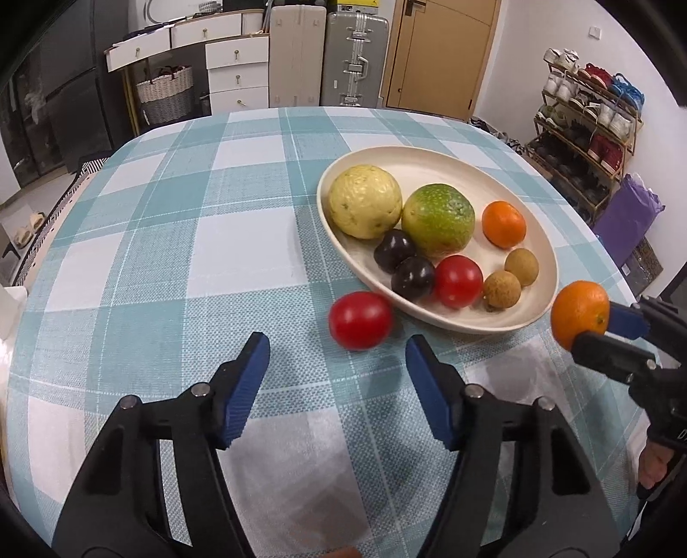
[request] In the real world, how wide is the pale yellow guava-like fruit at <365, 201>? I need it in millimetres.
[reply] 47 millimetres
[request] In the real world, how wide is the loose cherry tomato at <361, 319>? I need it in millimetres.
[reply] 30 millimetres
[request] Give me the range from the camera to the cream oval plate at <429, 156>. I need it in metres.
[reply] 0.238 metres
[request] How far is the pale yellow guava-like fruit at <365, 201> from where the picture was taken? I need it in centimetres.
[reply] 14.4 centimetres
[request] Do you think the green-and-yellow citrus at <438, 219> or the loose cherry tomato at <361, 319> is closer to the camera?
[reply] The loose cherry tomato
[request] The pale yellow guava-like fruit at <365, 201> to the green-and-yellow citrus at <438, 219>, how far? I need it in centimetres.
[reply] 4.3 centimetres
